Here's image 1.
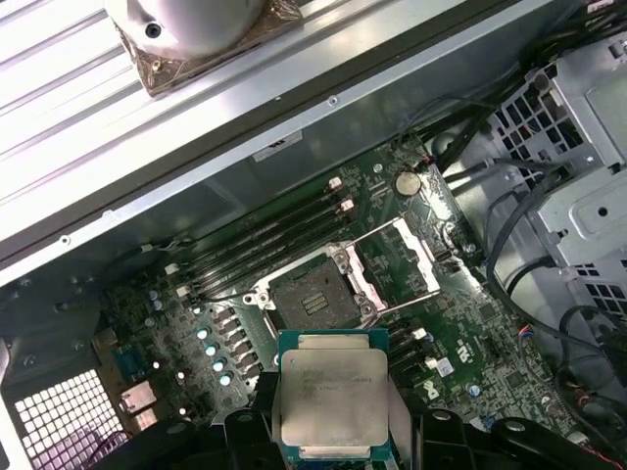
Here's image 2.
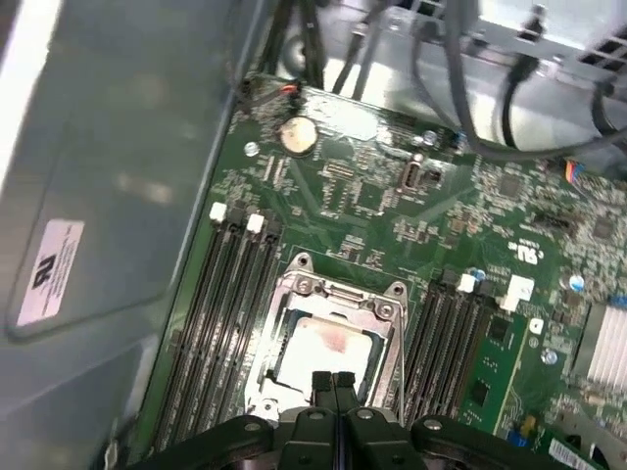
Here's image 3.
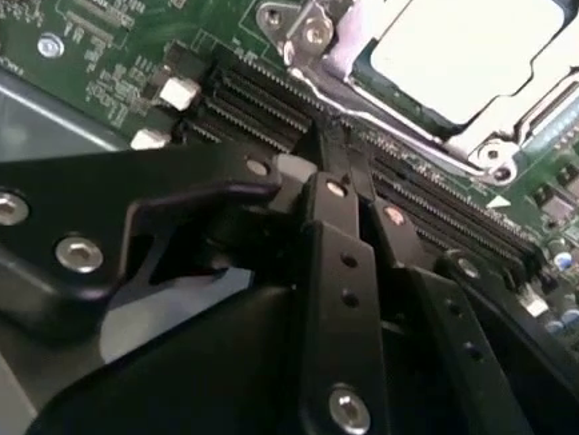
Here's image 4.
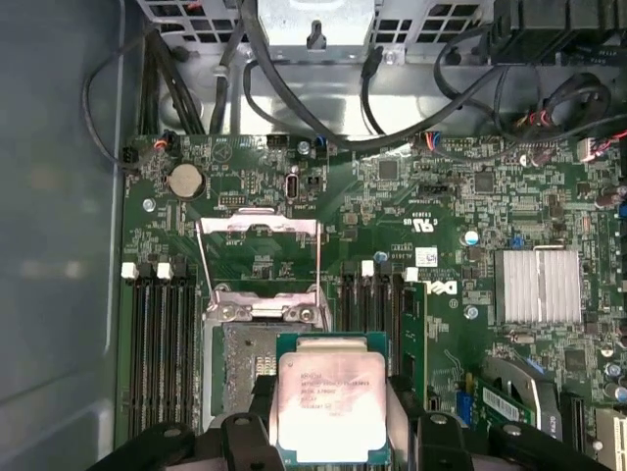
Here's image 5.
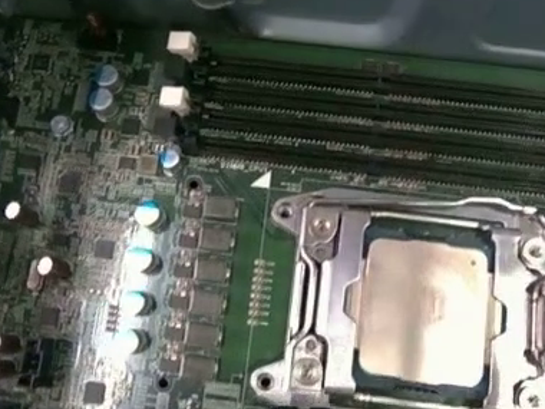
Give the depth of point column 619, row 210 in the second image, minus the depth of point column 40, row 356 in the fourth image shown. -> 0.047 metres
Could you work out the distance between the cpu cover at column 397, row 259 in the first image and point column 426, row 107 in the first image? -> About 0.119 metres
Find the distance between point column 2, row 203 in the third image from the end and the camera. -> About 0.072 metres
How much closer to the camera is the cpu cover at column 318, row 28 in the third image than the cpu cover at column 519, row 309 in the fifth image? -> 0.032 metres
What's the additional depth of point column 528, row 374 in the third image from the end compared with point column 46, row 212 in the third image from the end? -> About 0.024 metres
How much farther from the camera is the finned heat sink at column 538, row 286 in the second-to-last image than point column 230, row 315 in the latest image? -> 0.036 metres
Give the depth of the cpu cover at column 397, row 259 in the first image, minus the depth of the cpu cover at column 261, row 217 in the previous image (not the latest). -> 0.090 metres
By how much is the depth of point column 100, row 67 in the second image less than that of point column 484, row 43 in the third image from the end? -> 0.047 metres
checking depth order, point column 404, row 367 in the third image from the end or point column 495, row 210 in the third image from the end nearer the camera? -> Point column 404, row 367 in the third image from the end
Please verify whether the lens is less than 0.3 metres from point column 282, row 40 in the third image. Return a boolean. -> True
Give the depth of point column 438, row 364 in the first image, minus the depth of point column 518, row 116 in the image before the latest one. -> 0.065 metres
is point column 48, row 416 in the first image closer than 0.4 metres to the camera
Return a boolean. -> True
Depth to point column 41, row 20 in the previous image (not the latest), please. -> About 0.169 metres
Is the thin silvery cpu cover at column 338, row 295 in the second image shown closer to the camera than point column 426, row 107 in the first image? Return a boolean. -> True
